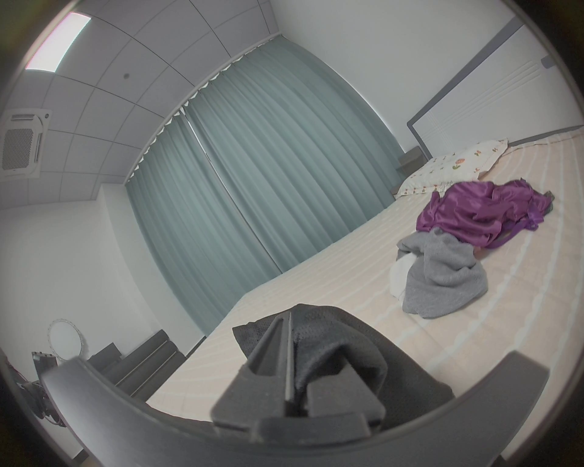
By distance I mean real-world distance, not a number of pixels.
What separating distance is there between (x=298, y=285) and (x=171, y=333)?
2.065 metres

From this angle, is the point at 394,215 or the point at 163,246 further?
the point at 163,246

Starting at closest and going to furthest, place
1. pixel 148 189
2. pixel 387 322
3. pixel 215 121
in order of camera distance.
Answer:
pixel 387 322, pixel 215 121, pixel 148 189

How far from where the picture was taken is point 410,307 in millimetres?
233

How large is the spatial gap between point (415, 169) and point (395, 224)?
35.72 inches

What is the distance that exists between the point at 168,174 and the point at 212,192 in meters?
0.806

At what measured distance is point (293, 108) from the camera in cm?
132.7

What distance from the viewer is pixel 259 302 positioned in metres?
0.884

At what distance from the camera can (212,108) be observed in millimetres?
1443

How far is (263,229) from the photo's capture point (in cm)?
154.8

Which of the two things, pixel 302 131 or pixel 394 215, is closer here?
pixel 394 215

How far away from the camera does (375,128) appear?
1263 mm

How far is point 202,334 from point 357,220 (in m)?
2.565

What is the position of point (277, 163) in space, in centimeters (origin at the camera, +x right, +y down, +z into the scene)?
(-13.3, -67.6, 143.4)

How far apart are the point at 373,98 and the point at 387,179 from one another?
79.8cm

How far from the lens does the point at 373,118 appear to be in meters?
1.232

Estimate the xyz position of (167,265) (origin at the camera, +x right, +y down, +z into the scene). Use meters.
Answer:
(-1.735, 0.438, 1.840)

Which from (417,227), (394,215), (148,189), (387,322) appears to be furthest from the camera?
(148,189)

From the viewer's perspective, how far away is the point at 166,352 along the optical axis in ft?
4.341

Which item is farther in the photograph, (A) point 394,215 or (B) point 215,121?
(B) point 215,121

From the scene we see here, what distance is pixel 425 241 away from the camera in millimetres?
249

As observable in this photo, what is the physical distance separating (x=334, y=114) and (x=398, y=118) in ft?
1.998

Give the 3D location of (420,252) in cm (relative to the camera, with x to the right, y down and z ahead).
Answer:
(27.2, 3.8, 27.3)
